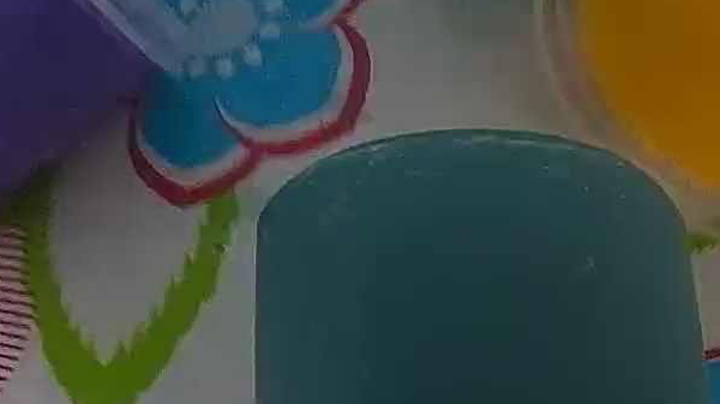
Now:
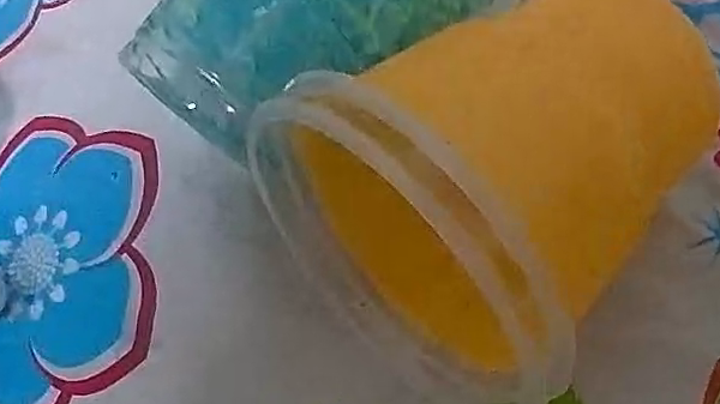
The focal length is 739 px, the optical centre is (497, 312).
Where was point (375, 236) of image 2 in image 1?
[622, 52]
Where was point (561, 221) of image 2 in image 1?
out of view
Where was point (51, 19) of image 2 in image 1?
out of view
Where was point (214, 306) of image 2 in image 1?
[435, 90]
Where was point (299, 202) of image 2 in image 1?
[555, 5]
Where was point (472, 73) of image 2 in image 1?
out of view
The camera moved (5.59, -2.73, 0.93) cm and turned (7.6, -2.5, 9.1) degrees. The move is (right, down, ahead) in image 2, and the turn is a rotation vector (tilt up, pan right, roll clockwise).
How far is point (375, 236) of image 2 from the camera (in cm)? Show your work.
In image 1: (622, 52)
Lens distortion: too large to triangulate
Depth by eye ≈ 16.3 cm
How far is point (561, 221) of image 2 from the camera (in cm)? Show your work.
In image 1: out of view, so can't triangulate
Depth by eye ≈ 11.8 cm
